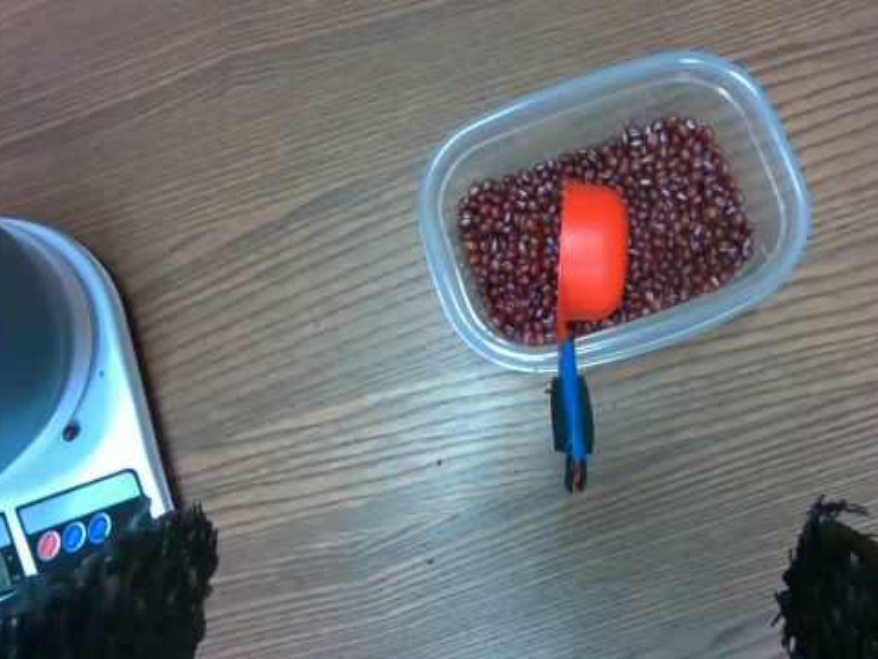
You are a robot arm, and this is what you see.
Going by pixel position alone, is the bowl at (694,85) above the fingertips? Yes.
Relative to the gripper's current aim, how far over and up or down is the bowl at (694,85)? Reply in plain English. Approximately 0.082 meters to the right and 0.059 meters up.
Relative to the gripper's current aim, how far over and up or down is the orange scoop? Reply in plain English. Approximately 0.034 meters to the right and 0.004 meters up.
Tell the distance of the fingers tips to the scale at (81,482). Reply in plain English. It's 0.310 meters.
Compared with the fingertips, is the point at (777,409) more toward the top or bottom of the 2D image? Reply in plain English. The point at (777,409) is closer to the top edge than the fingertips.
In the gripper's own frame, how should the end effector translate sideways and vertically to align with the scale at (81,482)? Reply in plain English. The alignment correction needed for the scale at (81,482) in the tool frame is 0.223 meters to the left and 0.130 meters down.
